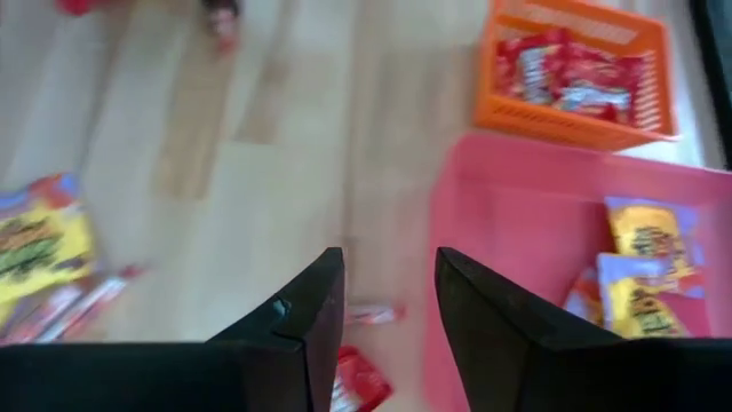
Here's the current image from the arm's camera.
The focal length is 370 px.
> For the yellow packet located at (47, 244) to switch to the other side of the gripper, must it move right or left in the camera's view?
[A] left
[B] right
[B] right
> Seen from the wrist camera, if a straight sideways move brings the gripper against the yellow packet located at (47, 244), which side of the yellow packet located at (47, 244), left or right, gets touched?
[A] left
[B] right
[B] right
